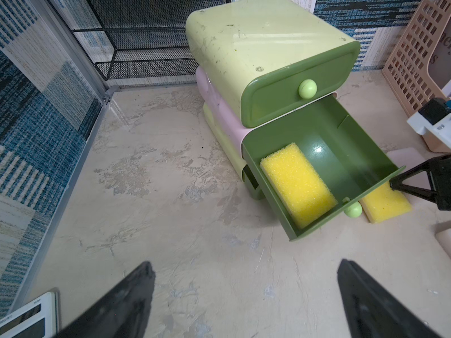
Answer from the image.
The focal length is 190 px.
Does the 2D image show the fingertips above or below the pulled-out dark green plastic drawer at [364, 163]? The fingertips appear below the pulled-out dark green plastic drawer at [364, 163] in the 2D image.
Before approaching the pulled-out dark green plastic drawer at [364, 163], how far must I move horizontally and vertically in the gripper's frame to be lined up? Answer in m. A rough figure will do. Move 0.20 m right and 0.06 m down.
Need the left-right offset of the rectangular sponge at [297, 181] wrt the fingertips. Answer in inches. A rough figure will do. Probably 3 in right.
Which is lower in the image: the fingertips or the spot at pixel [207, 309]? The spot at pixel [207, 309] is lower in the image.
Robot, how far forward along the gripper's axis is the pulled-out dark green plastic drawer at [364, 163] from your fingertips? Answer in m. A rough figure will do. About 0.23 m, forward only.
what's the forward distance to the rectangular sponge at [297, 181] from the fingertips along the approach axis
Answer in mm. That'd be 183 mm.
